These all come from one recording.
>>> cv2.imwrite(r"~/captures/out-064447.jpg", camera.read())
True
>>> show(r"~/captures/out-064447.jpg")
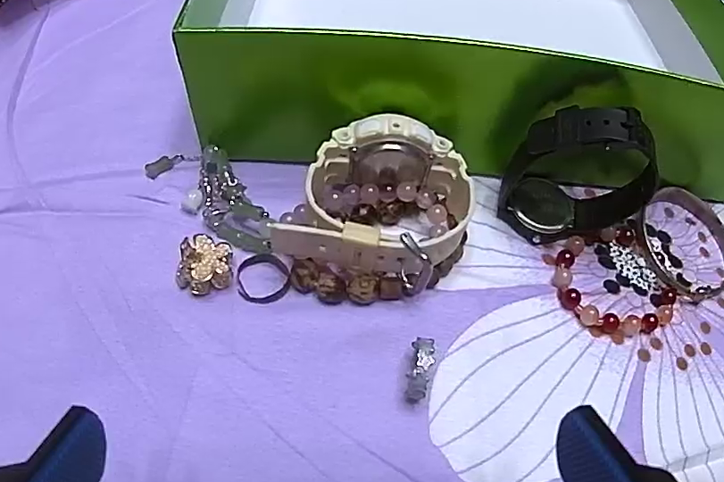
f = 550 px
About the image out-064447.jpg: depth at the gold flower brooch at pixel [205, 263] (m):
0.21
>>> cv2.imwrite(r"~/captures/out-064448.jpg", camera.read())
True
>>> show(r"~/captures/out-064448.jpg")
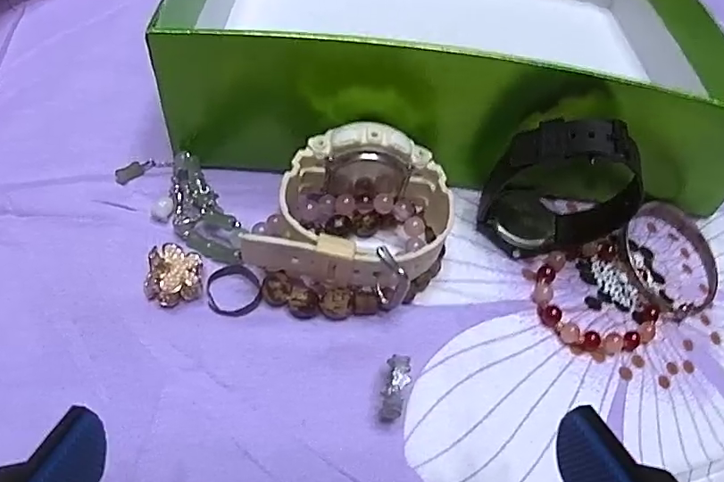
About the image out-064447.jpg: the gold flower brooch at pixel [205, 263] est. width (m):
0.02
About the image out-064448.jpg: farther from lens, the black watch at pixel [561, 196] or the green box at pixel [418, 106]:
black watch
